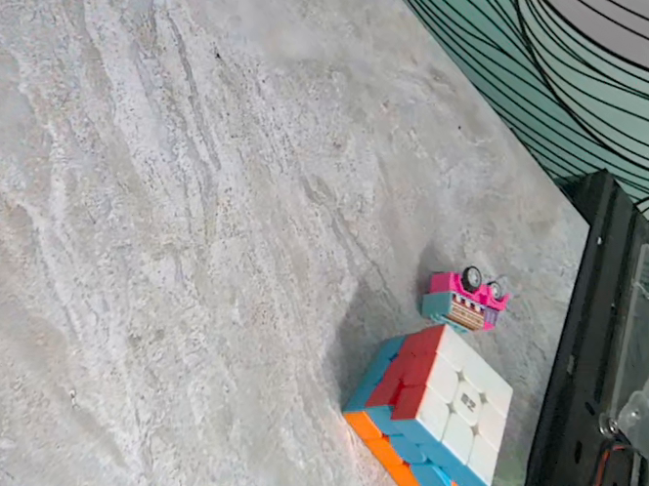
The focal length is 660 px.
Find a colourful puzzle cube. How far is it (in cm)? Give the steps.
Location: (430, 402)
Edge pixels: (383, 463), (489, 366)
Apparent size = sqrt((489 - 383)^2 + (463 - 366)^2) = 144 px
Real size ≈ 7.4 cm
Depth = focal length * real size / apparent size = 660 * 7.4 / 144 = 33.9 cm
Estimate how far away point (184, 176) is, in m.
0.351
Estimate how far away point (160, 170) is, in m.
0.345
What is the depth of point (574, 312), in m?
0.494
